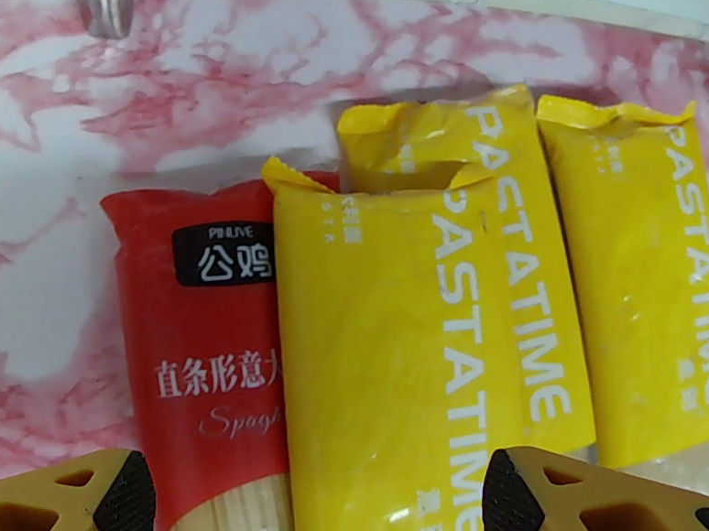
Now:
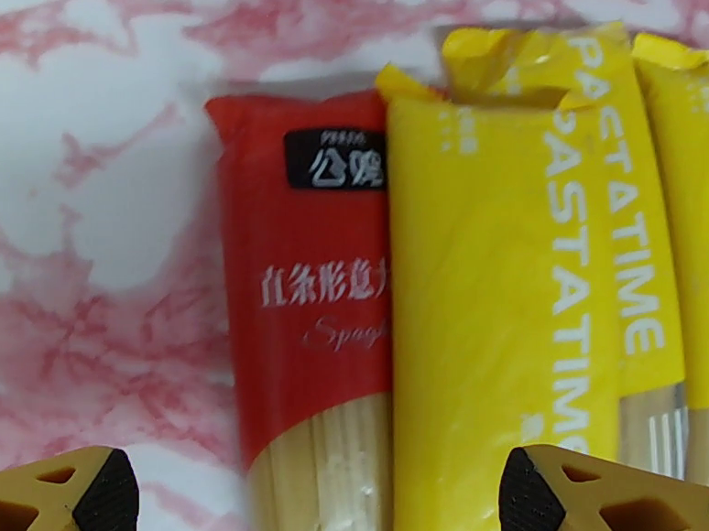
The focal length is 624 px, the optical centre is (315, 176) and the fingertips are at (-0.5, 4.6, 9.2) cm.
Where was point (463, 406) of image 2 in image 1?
[357, 487]
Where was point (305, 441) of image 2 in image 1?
[209, 521]
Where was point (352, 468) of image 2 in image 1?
out of view
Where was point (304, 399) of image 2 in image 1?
[203, 483]
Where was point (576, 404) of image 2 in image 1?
[475, 477]
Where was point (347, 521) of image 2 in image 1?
out of view
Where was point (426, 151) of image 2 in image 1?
[310, 243]
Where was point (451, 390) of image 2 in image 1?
[343, 472]
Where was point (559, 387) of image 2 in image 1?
[455, 463]
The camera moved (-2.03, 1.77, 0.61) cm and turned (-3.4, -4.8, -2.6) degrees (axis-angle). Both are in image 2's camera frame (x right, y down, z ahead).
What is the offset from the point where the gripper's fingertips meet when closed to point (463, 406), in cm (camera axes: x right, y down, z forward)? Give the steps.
Match in image 1: (357, 487)
Lens distortion: too large to triangulate
Depth ≈ 16.9 cm
Right of the camera ≈ 4.4 cm
Down from the camera ≈ 6.7 cm
Offset = (right, down, depth) − fingertips = (4.4, 6.7, 16.9) − (-0.5, 4.6, 9.2) = (4.9, 2.1, 7.7) cm
Between the fingers? no
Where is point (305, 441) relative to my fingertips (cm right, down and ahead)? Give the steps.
Match in image 1: (209, 521)
Lens distortion: too large to triangulate
Depth ≈ 17.2 cm
Right of the camera ≈ -0.3 cm
Down from the camera ≈ 7.9 cm
Offset = (right, down, depth) − fingertips = (-0.3, 7.9, 17.2) − (-0.5, 4.6, 9.2) = (0.2, 3.3, 8.0) cm
Between the fingers? no
